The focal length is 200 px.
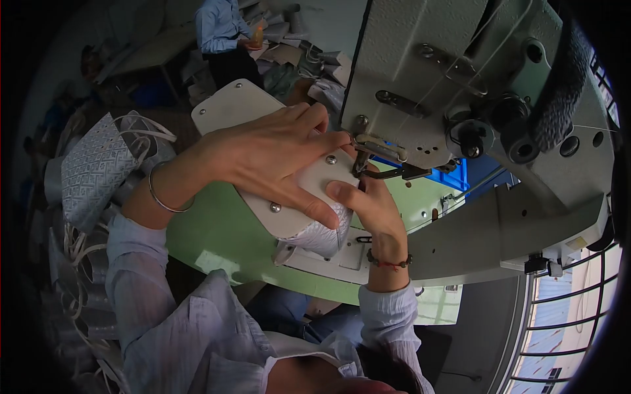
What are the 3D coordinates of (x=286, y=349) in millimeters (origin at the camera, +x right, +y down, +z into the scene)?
(-51, 225, 232)

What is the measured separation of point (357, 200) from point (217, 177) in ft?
0.433

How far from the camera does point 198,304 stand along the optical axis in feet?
0.637

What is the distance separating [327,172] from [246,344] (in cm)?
24.7

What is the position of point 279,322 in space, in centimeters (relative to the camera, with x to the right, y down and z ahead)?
(-10.8, 33.3, 45.0)

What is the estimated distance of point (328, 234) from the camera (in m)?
0.250

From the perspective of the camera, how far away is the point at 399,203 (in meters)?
0.745

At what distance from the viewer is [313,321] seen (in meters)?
0.634

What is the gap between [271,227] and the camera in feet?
0.644

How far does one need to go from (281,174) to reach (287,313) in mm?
526

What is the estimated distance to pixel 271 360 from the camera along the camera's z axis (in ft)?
0.558

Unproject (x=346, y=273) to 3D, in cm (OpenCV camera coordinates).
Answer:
(8.1, 24.3, 60.6)

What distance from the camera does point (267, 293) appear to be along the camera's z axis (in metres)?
0.607

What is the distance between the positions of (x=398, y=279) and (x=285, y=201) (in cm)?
20.0

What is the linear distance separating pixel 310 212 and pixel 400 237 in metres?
0.132

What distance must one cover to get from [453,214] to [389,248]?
36.5 cm

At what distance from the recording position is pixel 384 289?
27.0 cm

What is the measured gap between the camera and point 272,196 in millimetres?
179
